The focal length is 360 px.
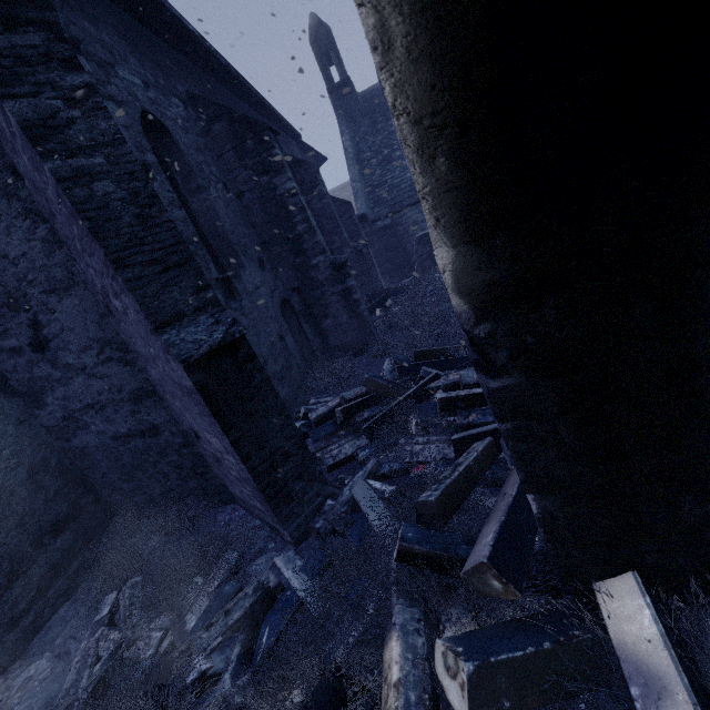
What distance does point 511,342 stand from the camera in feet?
4.63

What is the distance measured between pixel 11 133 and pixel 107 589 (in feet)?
14.2

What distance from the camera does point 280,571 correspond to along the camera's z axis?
329cm

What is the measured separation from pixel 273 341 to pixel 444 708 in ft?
18.4

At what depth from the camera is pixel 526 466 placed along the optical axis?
1624 mm

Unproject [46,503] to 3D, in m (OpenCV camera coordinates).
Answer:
(-3.87, 1.85, 4.44)

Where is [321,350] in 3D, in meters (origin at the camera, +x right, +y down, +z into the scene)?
(-0.80, -0.12, 8.45)

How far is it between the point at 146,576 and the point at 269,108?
40.5ft

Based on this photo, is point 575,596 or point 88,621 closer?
point 575,596

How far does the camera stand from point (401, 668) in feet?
5.93

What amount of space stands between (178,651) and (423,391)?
3.44 meters

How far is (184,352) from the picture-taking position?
289 cm

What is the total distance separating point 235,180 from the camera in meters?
7.28

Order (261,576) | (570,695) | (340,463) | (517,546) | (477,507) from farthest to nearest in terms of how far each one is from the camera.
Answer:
(340,463), (261,576), (477,507), (517,546), (570,695)

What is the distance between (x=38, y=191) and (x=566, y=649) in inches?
202

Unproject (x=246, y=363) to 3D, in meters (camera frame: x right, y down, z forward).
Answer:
(-0.99, 0.08, 3.25)

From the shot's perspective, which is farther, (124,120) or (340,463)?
(124,120)

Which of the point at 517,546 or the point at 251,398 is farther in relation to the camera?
the point at 251,398

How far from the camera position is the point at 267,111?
37.0 ft

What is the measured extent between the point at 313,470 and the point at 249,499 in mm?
866

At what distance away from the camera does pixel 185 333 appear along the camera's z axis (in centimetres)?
303

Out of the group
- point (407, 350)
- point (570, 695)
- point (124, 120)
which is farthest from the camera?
point (407, 350)

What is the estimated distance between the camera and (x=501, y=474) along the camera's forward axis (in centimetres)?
314
